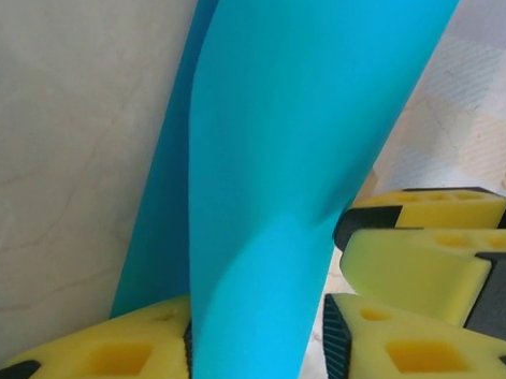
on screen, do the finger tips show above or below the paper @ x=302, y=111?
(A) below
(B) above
(A) below

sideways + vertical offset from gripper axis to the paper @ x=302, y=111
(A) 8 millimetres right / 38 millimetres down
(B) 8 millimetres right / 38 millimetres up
(B) 8 millimetres right / 38 millimetres up

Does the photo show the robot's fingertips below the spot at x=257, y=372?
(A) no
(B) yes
(A) no

